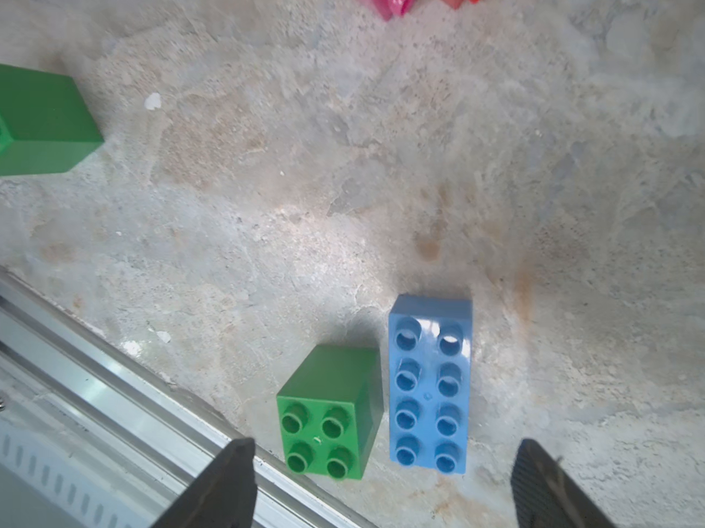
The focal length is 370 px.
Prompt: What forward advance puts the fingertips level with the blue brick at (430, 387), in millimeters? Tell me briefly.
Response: About 43 mm, forward only.

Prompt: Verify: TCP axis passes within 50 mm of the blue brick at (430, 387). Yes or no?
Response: yes

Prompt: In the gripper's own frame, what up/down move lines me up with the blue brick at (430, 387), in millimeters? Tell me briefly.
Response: The gripper should go 24 mm down.

